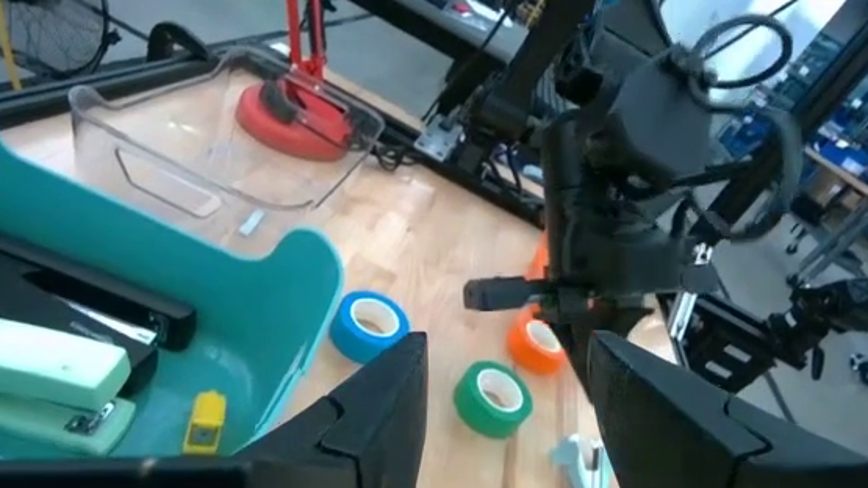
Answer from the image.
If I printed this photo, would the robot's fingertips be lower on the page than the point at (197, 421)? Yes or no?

No.

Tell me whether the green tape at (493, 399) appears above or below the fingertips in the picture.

Below.

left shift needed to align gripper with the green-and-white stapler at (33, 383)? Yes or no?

Yes.

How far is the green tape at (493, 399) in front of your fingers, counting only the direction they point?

25.2 centimetres.

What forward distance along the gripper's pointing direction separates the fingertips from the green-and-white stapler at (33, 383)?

10.3 centimetres.

